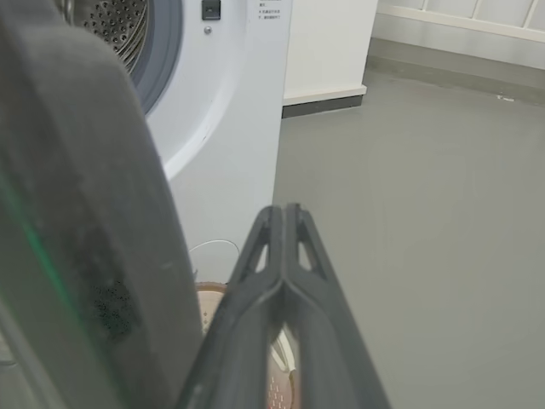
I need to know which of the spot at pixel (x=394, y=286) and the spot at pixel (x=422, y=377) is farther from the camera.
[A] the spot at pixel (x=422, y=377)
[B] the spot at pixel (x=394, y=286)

B

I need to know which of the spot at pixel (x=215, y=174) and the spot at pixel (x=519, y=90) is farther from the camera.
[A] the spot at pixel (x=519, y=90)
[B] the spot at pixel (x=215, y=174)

A

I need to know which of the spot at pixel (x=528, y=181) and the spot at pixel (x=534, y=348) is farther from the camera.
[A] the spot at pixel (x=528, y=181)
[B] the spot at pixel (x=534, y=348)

A

